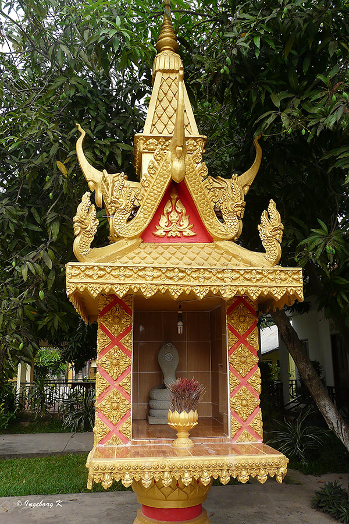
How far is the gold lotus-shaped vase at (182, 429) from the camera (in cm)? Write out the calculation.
Edges: (183, 411), (183, 448)
Actual size ≈ 32.5 cm
Size in pixels = 448 - 411 = 37 px
Focal length ≈ 430 px
Depth = focal length × actual size / size in pixels = 430 × 32.5 / 37 = 377.7 cm
